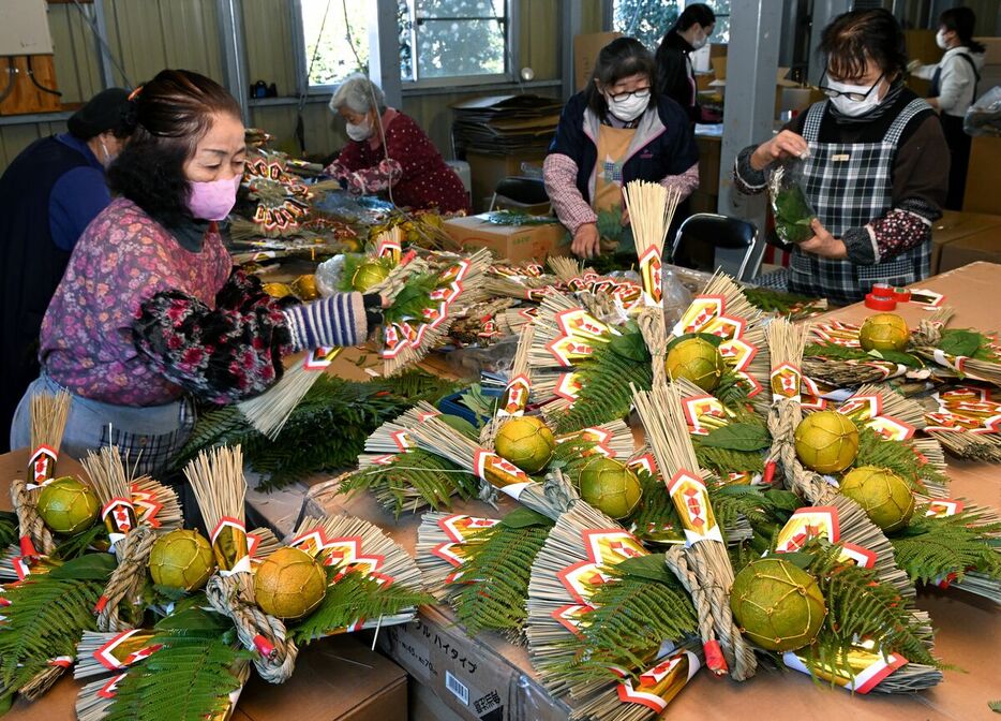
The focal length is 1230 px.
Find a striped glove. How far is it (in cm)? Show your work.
Location: (328, 321)
Edges: (288, 329), (367, 314)
Span in the image = √((367 - 288)² + (329 - 314)²) = 80 px
Physical span ≈ 11.2 cm
Depth = focal length × physical span / span in the image = 1230 × 11.2 / 80 = 172.2 cm
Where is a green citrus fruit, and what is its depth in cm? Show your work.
Location: (777, 604)
Edges: (740, 572), (815, 636)
Span in the image = √((815 - 740)² + (636 - 572)²) = 99 px
Physical span ≈ 9.9 cm
Depth = focal length × physical span / span in the image = 1230 × 9.9 / 99 = 123.0 cm
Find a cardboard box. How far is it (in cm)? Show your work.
Location: (510, 238)
Edges: (445, 229), (569, 246)
Span in the image = √((569 - 445)² + (246 - 229)²) = 125 px
Physical span ≈ 31.4 cm
Depth = focal length × physical span / span in the image = 1230 × 31.4 / 125 = 309.0 cm
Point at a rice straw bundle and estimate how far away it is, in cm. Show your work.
Location: (700, 531)
Edges: (655, 385), (736, 679)
Span in the image = √((736 - 655)² + (679 - 385)²) = 305 px
Physical span ≈ 32.3 cm
Depth = focal length × physical span / span in the image = 1230 × 32.3 / 305 = 130.3 cm
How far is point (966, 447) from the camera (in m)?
1.59
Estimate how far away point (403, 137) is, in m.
4.00
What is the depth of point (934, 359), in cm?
179.2
